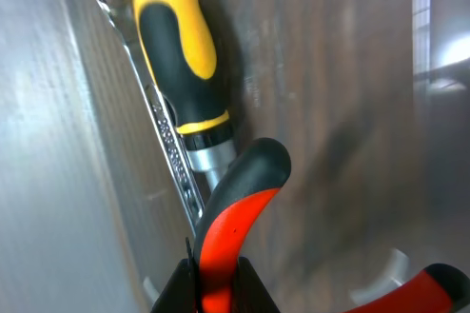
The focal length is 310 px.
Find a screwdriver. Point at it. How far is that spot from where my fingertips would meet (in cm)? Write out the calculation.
Where the fingertips would meet: pixel (209, 283), depth ≈ 9.5 cm
Screwdriver: pixel (176, 38), depth ≈ 11.4 cm
Ahead = object depth − fingertip depth = 11.4 − 9.5 = 1.9 cm
Right of the fingertips ≈ -1.2 cm
Down from the fingertips ≈ -8.3 cm
Distance = √(ahead² + right² + down²) = √(1.9² + (-1.2)² + (-8.3)²) = 8.6 cm
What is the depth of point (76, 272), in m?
0.19
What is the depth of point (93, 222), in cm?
17.6
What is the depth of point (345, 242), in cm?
16.6
